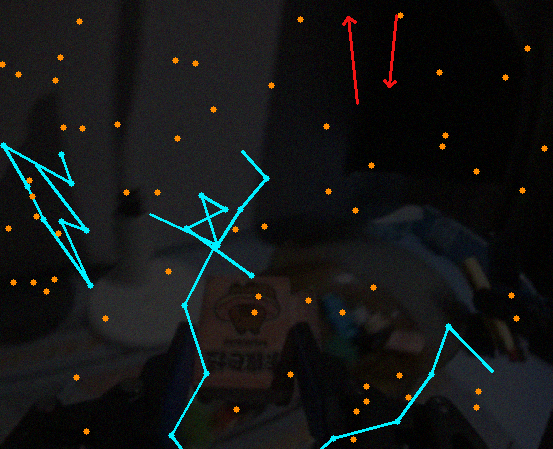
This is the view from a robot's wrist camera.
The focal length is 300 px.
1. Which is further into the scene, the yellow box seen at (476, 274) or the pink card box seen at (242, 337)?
The yellow box
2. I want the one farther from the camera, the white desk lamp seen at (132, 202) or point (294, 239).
Point (294, 239)
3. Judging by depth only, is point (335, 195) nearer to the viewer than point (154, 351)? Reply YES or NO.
NO
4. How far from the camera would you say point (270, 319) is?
~4.6in
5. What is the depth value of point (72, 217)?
~13.0in
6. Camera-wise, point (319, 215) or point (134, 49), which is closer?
Point (134, 49)
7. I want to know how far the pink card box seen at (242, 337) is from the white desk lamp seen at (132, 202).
~10.0in
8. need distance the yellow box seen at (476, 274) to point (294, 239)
~10.3in
